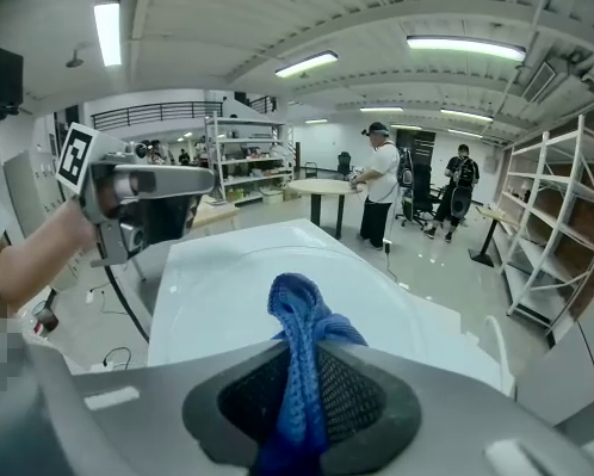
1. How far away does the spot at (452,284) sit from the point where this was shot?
5.2 feet
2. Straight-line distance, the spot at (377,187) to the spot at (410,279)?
3.6 feet
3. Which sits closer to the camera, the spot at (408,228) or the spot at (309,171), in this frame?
The spot at (408,228)
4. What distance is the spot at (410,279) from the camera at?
5.6 feet
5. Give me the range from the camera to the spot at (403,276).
5.8 feet
